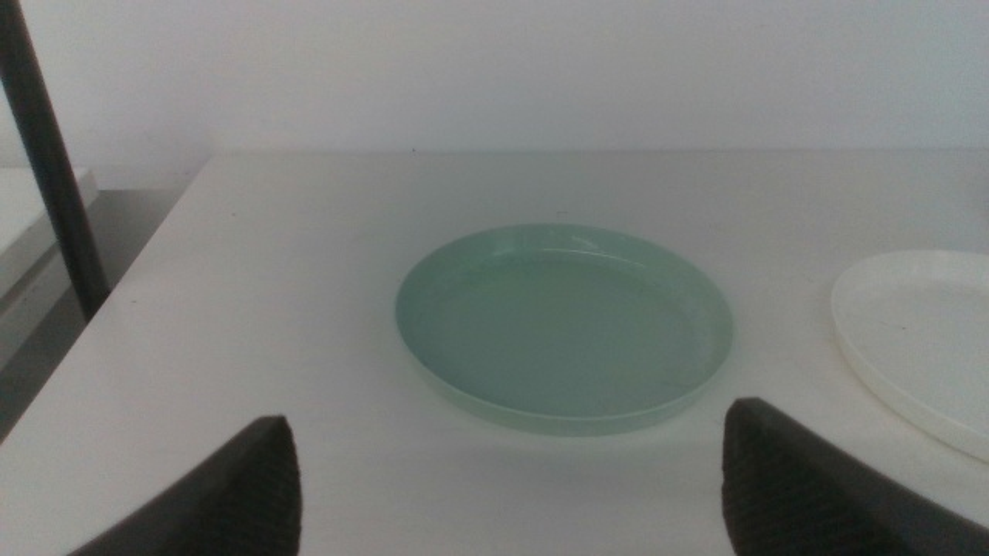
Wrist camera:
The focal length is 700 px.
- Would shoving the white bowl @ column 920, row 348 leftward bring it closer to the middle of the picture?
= yes
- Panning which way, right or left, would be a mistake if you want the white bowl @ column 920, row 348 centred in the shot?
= left
